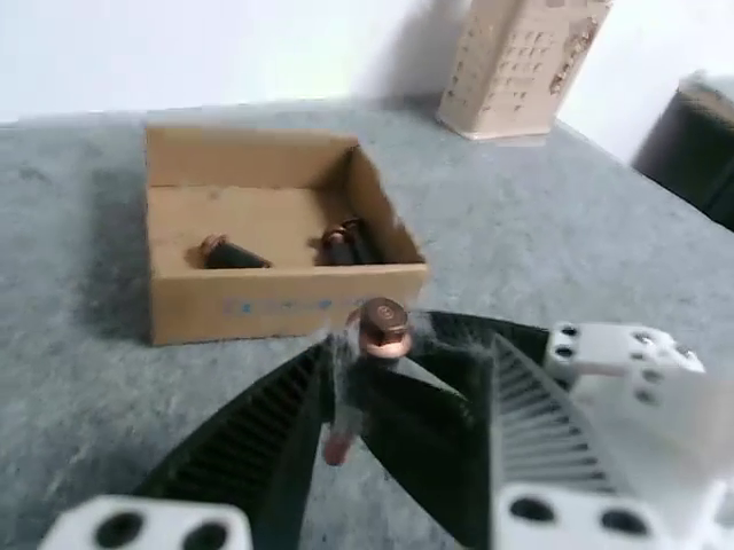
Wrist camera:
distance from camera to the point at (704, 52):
1.01 metres
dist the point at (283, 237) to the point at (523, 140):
0.27 metres
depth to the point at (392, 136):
0.44 metres
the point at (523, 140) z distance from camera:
0.48 metres
